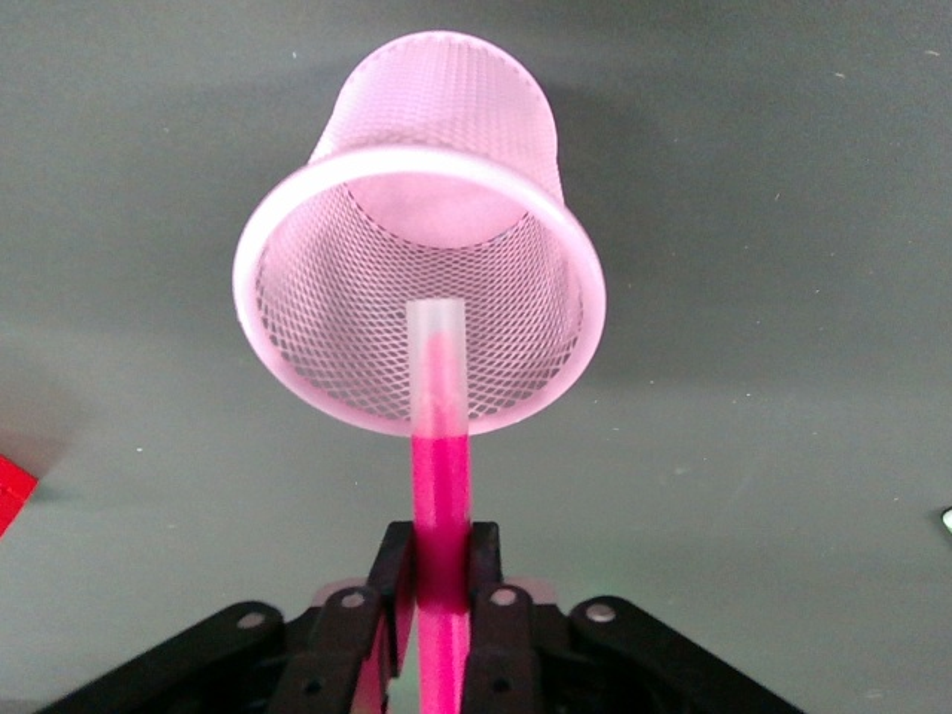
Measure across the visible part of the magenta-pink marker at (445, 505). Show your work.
Real size ≈ 1.5 cm
Opposite edges: (414, 507), (470, 505)
Size in pixels = sqrt((470 - 414)^2 + (507 - 505)^2) = 56 px
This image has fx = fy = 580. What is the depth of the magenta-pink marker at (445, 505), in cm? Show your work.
Depth = focal length * real size / size in pixels = 580 * 1.5 / 56 = 15.5 cm
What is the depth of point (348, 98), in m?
0.16
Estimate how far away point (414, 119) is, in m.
0.13
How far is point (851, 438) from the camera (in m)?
0.32
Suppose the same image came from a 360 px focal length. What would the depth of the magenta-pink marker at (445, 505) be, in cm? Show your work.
Depth = focal length * real size / size in pixels = 360 * 1.5 / 56 = 9.6 cm
